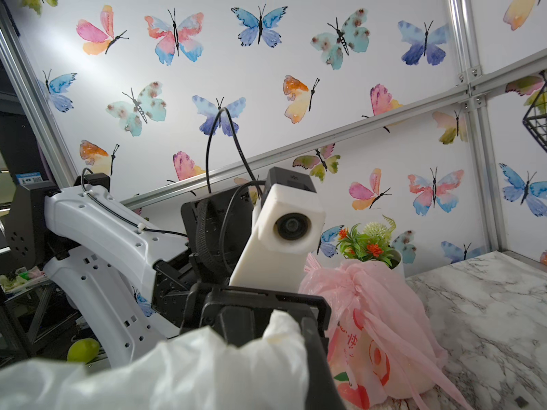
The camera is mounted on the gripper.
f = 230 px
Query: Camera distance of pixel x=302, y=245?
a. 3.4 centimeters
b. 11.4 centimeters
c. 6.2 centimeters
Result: b
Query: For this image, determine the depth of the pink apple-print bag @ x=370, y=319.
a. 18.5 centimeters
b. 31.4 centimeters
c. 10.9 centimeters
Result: b
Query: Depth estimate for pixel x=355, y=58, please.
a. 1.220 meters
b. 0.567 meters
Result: b
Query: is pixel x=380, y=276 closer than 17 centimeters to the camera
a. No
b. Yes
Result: a
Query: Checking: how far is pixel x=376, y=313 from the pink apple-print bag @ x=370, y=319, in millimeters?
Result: 19 millimeters.
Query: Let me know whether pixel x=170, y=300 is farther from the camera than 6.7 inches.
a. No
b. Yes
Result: b
